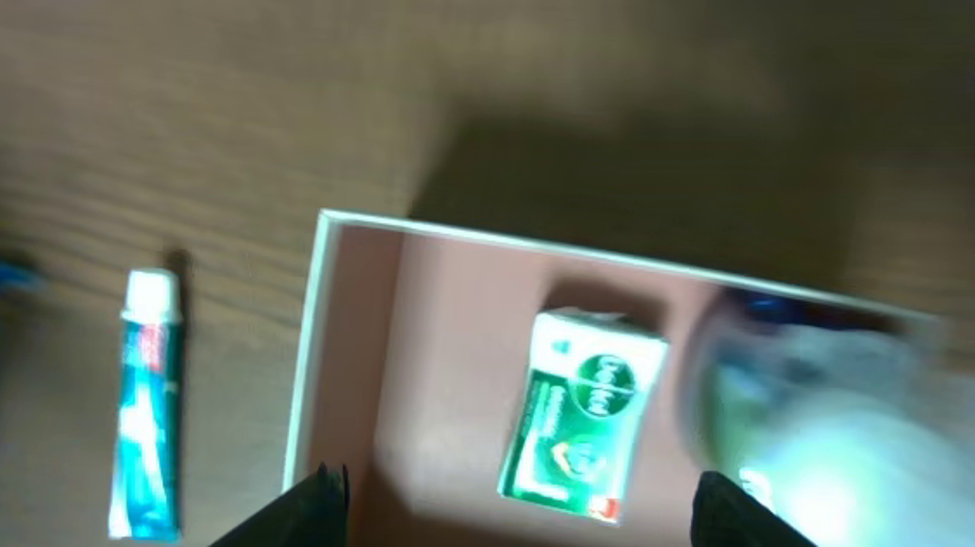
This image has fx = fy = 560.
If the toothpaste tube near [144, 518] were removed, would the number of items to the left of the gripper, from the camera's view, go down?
yes
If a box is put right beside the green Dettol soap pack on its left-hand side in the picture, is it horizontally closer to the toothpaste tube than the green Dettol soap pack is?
yes
